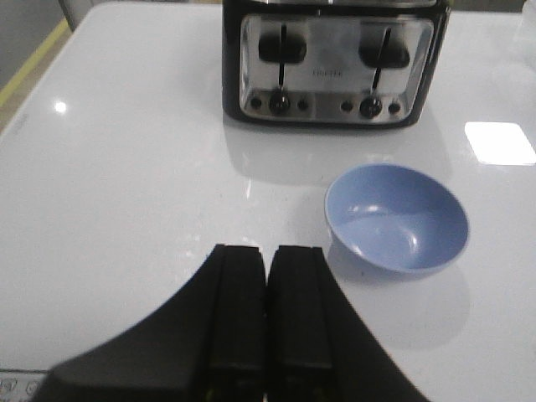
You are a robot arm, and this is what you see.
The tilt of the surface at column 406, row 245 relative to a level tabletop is 2°.
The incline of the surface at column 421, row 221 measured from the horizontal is 49°.
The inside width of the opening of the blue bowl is 12.5 cm.
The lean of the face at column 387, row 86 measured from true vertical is 1°.
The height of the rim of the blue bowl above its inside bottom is 5.2 cm.
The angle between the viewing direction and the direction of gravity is 41°.
